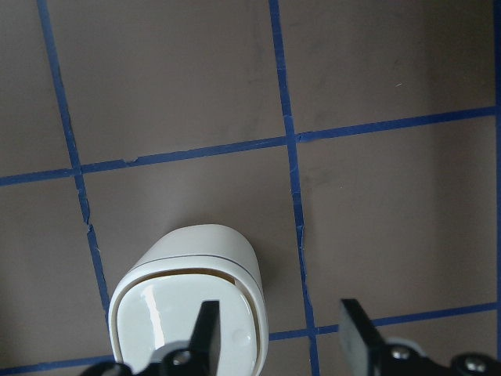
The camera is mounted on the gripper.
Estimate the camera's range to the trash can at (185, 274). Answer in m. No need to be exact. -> 0.28 m
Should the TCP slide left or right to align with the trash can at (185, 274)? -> left
